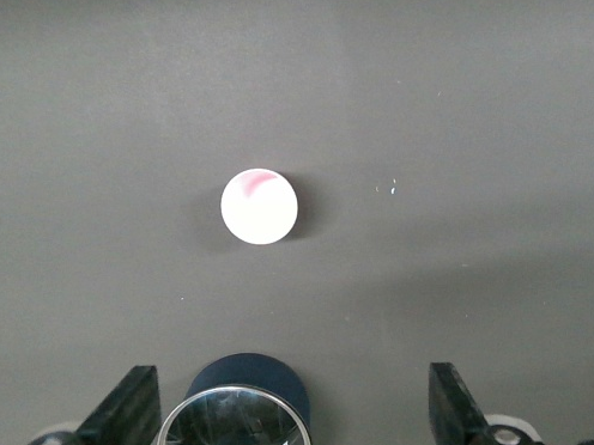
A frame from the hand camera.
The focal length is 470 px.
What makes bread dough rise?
Yeast
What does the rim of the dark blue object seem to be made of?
Shiny metal, or something like it
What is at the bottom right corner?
A black gripper finger
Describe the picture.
A robot gripper's black fingers point towards a plain grey surface with a round white and pink object on it and a dark blue, cup-like object with a shiny rim near the bottom edge.
Where along the depth axis is the point near column 248, row 442, counting from the camera, in inches? Answer in a sentence.
From where the picture was taken, the point near column 248, row 442 is about 20.9 inches away.
